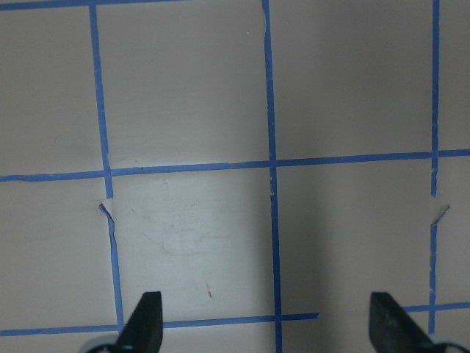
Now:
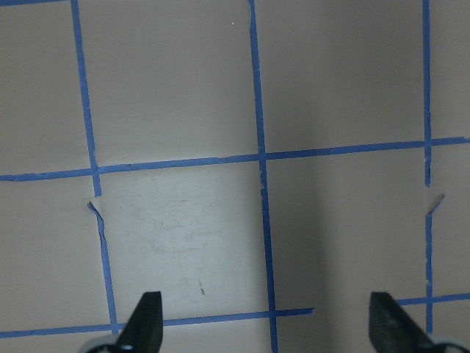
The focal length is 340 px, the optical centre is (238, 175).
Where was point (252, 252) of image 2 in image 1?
[260, 257]
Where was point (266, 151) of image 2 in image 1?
[277, 158]
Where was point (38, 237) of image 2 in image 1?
[49, 237]
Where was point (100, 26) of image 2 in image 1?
[117, 30]
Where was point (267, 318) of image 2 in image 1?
[273, 322]
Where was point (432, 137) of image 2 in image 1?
[439, 148]
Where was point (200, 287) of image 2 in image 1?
[208, 290]
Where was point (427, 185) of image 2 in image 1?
[433, 196]
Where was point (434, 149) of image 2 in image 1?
[440, 161]
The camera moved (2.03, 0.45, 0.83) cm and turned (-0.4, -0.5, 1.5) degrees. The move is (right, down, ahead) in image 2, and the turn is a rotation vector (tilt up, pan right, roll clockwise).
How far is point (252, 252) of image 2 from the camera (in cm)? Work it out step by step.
In image 1: (260, 257)
Lens distortion: small
With the camera's turn undone = (260, 257) rotated by (0.4, 0.5, -1.5) degrees = (265, 254)
Parallax in x = 265 - 252 = 13 px
Pixels from centre = 265 - 238 = 27 px
Depth = (focal length * move right - pixels from centre * move ahead) / parallax = (340 * 2.03 - 27 * 0.83) / 13 = (690.2 - 22.41) / 13 = 667.79 / 13 = 51.4 cm
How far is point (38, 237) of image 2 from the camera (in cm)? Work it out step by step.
In image 1: (49, 237)
Lens distortion: small
With the camera's turn undone = (49, 237) rotated by (0.4, 0.5, -1.5) degrees = (55, 239)
Parallax in x = 55 - 38 = 17 px
Pixels from centre = 55 - 238 = -183 px
Depth = (focal length * move right - pixels from centre * move ahead) / parallax = (340 * 2.03 - (-183) * 0.83) / 17 = (690.2 - (-151.89)) / 17 = 842.09 / 17 = 49.5 cm
